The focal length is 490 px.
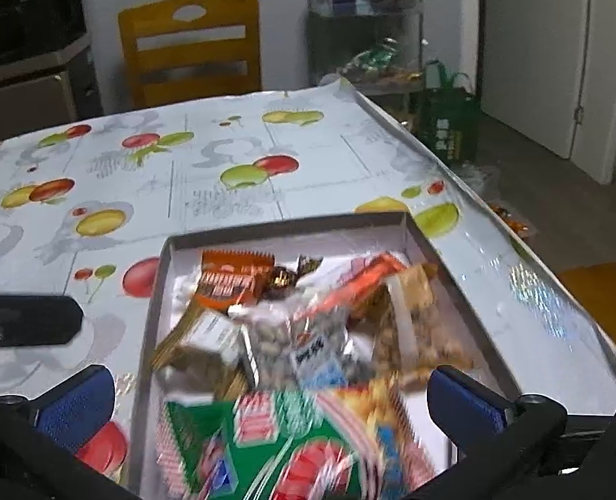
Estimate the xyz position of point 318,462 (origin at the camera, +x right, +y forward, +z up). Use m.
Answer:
(0.005, 0.167, -0.077)

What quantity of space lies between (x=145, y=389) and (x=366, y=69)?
1.398 meters

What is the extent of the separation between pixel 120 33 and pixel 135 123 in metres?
0.764

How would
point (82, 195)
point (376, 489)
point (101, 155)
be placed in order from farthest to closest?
point (101, 155), point (82, 195), point (376, 489)

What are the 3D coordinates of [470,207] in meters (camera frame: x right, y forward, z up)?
(0.141, 0.406, 0.037)

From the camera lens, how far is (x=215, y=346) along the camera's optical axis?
273mm

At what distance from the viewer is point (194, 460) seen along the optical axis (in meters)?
0.199

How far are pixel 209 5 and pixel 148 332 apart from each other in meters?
1.299

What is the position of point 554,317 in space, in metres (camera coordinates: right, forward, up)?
(0.163, 0.292, -0.044)

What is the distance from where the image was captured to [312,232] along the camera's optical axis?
38.7cm

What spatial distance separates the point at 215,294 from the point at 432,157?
0.879 ft

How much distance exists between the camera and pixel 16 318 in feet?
0.447

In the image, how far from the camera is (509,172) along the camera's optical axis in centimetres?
223.1

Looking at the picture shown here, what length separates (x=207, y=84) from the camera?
1.411 m

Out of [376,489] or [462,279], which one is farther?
[462,279]

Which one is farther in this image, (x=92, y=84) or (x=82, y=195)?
(x=92, y=84)

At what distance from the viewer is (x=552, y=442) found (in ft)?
0.264

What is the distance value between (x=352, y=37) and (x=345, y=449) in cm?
152.1

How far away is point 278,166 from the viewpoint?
0.551 meters

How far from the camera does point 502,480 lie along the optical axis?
66 millimetres

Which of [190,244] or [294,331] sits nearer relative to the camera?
[294,331]

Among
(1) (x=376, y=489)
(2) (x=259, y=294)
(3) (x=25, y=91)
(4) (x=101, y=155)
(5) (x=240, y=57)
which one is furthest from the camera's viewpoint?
(5) (x=240, y=57)

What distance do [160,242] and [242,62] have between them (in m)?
1.184
